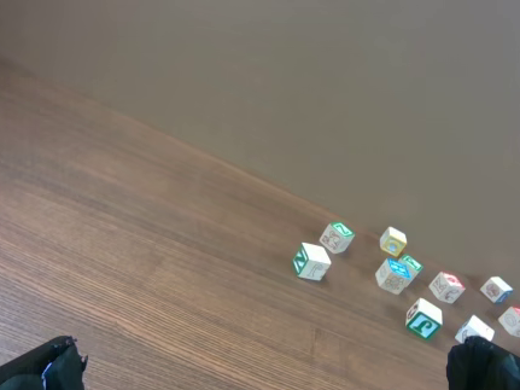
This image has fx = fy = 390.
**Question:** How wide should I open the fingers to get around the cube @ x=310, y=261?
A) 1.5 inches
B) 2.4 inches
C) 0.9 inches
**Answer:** A)

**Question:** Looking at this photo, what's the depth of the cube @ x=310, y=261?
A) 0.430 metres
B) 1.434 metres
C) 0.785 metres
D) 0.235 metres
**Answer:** A)

